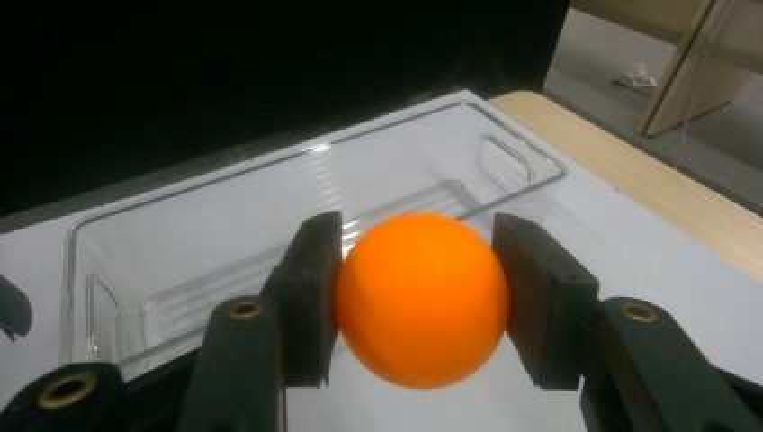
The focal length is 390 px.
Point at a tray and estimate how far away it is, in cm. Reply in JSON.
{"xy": [180, 251], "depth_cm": 24.0}
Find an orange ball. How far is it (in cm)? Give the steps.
Position in the image: (421, 287)
Opposite edges: (361, 239), (483, 362)
Size in pixels = √((483 - 361)² + (362 - 239)²) = 173 px
Actual size ≈ 3.5 cm
Distance = focal length · actual size / size in pixels = 390 · 3.5 / 173 = 7.9 cm
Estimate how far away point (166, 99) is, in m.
1.001
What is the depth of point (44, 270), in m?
0.267
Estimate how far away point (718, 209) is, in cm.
33.0
